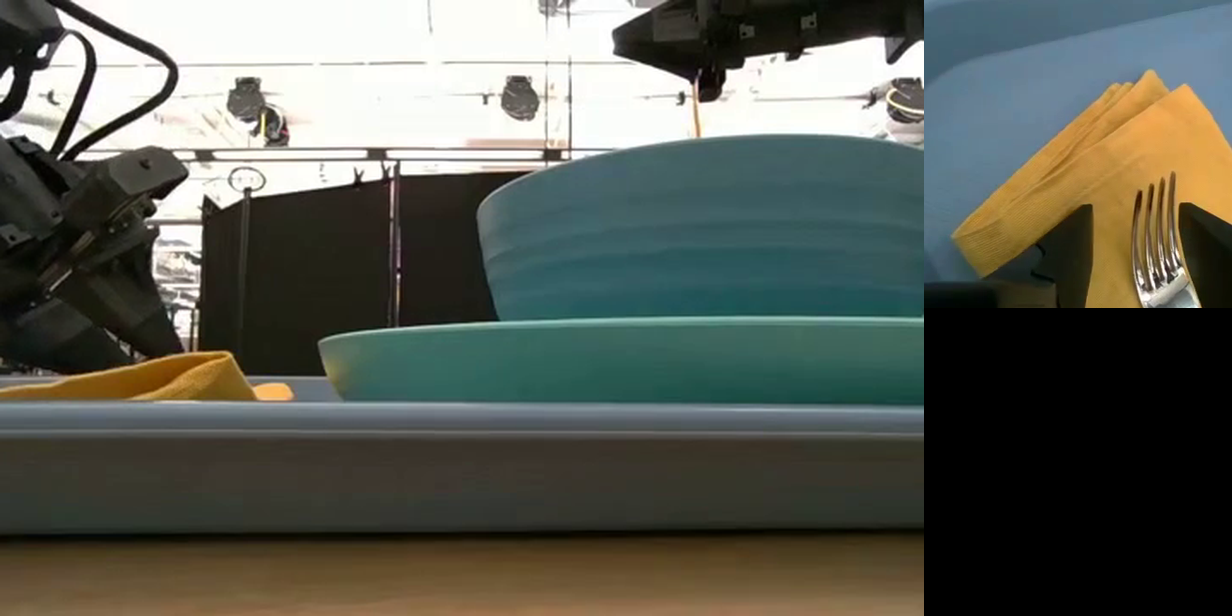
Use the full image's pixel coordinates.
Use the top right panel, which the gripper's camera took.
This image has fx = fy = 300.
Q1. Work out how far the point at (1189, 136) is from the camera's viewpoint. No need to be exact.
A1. ~13 cm

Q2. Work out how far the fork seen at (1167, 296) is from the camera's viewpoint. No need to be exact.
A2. ~11 cm

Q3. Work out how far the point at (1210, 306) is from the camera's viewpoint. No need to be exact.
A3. ~8 cm

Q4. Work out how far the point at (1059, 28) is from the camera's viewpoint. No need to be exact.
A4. ~14 cm

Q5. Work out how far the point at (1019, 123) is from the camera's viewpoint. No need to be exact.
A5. ~12 cm

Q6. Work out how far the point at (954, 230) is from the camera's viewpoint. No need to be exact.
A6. ~10 cm

